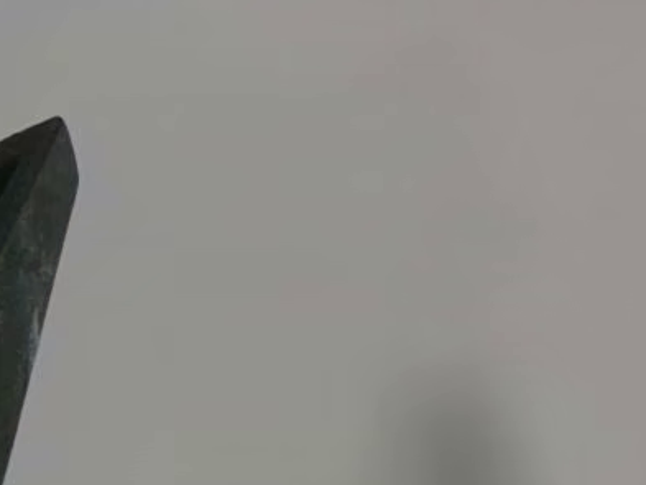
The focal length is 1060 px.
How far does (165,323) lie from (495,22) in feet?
0.41

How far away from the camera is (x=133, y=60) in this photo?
269 mm

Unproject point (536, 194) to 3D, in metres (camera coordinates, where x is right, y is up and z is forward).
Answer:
(0.048, 0.011, 0.236)

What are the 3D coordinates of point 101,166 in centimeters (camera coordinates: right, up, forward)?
(-5.0, 1.7, 24.3)

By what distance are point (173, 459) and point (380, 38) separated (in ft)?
0.42

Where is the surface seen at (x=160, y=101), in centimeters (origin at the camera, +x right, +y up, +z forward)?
(-3.9, 3.4, 25.8)

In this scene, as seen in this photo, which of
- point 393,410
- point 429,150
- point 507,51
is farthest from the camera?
point 507,51

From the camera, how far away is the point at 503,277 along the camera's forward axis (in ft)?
0.72

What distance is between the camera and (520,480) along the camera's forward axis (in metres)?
0.19

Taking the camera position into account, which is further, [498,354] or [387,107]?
[387,107]

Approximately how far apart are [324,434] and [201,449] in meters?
0.02

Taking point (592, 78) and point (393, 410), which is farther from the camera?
point (592, 78)

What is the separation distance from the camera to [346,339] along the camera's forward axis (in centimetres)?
21.1

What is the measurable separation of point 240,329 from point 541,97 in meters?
0.10

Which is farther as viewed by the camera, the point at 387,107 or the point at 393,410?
the point at 387,107

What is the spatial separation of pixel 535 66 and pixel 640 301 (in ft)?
0.25

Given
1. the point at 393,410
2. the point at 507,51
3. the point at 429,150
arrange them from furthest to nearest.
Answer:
the point at 507,51
the point at 429,150
the point at 393,410

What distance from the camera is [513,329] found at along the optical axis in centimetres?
21.1

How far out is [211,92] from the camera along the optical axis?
0.852 feet

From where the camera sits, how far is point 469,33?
10.82 inches

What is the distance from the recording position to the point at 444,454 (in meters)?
0.19

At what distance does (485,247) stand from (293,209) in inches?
1.68

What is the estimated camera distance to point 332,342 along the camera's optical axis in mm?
210
